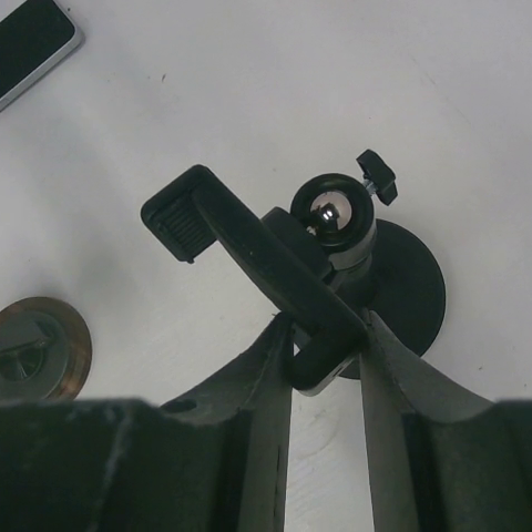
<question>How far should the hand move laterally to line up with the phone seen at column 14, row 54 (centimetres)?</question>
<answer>27.9 cm left</answer>
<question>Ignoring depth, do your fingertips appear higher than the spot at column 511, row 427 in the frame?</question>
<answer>Yes</answer>
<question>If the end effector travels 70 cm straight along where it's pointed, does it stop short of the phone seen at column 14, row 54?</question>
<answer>No</answer>
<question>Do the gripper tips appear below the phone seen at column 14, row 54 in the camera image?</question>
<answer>Yes</answer>
